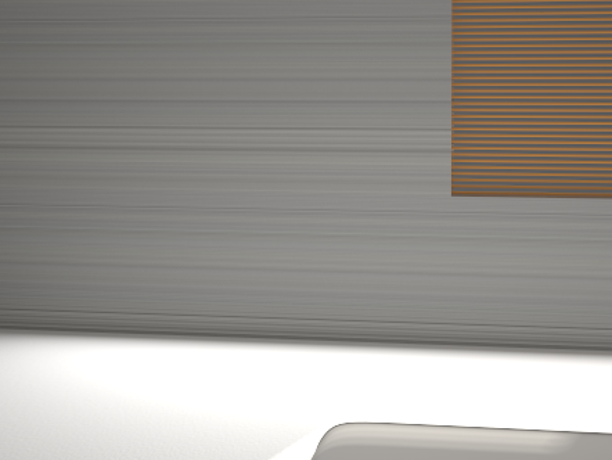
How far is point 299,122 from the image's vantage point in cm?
553

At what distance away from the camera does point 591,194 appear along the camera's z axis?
5.42 m

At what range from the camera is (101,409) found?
4.48m

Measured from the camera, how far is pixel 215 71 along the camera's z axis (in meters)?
5.56

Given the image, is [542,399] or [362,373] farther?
[362,373]

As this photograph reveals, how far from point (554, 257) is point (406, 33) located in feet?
3.87

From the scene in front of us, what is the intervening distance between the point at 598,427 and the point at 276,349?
1.64 meters

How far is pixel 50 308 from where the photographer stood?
5.83m

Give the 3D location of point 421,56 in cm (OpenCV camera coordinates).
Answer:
(51, -77, 540)

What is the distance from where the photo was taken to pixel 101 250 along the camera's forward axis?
5.76 meters

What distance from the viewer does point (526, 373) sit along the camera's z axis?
16.5ft

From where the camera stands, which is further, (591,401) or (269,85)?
(269,85)

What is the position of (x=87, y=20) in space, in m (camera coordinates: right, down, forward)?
(-1.02, -0.98, 5.63)

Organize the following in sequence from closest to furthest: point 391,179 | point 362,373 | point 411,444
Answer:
point 411,444, point 362,373, point 391,179

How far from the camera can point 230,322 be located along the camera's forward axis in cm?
569

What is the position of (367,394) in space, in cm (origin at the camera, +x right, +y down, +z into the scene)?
(23, 61, 469)

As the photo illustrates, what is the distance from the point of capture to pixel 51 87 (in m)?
5.70

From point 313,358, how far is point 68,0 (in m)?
2.00

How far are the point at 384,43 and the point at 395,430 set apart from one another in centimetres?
327

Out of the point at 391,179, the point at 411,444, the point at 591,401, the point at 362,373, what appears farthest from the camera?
the point at 391,179

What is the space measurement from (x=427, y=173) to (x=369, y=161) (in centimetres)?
27

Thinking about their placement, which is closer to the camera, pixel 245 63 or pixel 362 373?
pixel 362 373

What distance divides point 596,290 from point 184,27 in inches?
86.0
